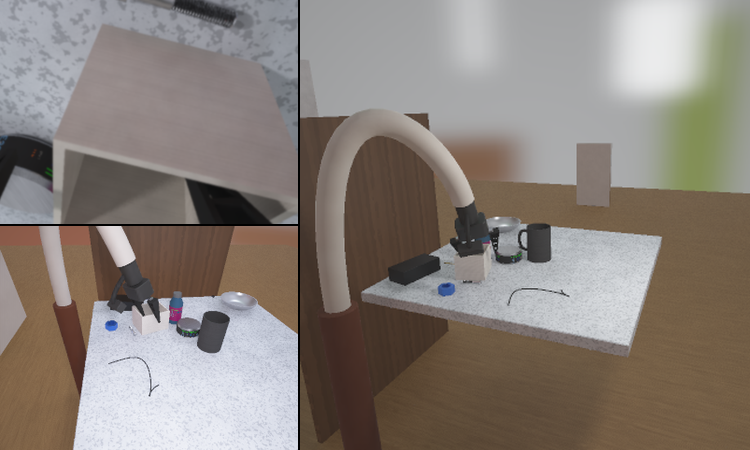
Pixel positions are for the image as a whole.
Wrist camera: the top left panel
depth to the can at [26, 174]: 18.5 centimeters
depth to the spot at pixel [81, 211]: 16.2 centimeters
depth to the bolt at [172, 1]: 10.3 centimeters
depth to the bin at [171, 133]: 9.0 centimeters
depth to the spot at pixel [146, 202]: 17.9 centimeters
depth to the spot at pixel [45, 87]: 16.1 centimeters
